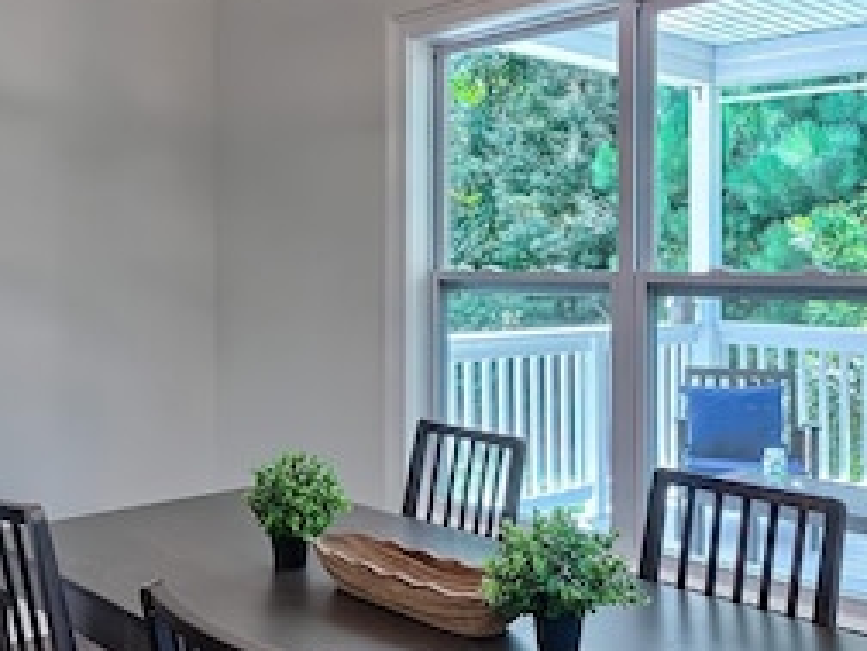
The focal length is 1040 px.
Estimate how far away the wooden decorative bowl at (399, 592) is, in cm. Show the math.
Endpoints: (314, 557), (507, 621)
Actual span ≈ 35.7 cm
Apparent span = √((507 - 314)² + (621 - 557)²) = 203 px
Distance from the camera = focal length · actual span / apparent span = 1040 · 35.7 / 203 = 182.9 cm
